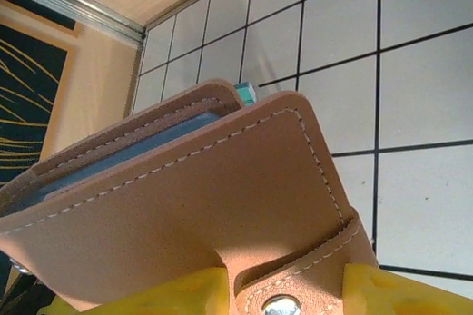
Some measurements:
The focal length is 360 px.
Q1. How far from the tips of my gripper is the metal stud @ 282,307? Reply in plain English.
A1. The straight-line distance between the gripper tips and the metal stud @ 282,307 is 0.6 centimetres.

